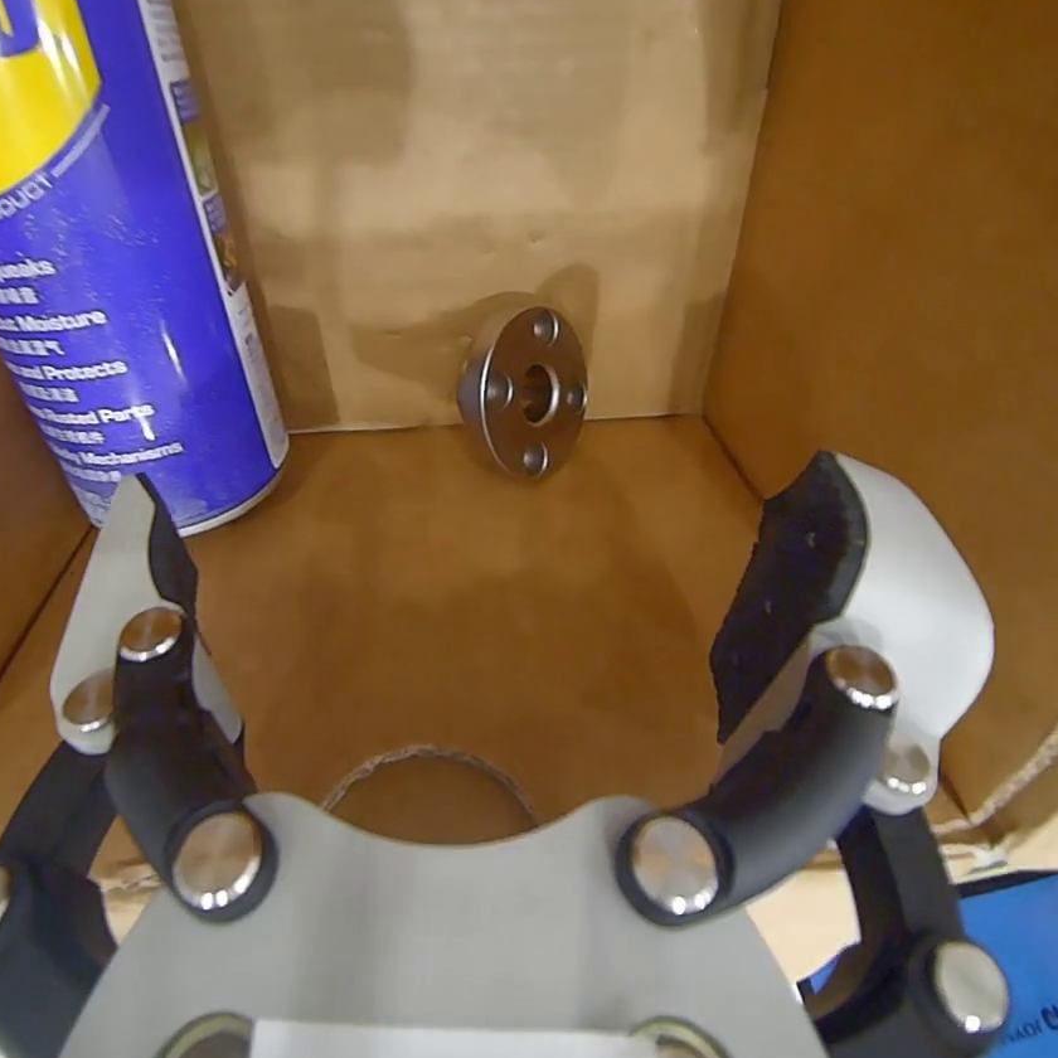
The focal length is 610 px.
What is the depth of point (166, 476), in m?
0.160
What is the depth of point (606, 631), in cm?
15.0
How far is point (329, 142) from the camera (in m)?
0.171
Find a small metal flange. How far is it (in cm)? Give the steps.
Location: (524, 375)
Edges: (504, 468), (545, 306)
Apparent span = √((545 - 504)² + (468 - 306)²) = 167 px
Real span ≈ 5.3 cm
Depth = focal length · real span / apparent span = 610 · 5.3 / 167 = 19.4 cm
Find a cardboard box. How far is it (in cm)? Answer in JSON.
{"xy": [485, 48], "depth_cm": 15.8}
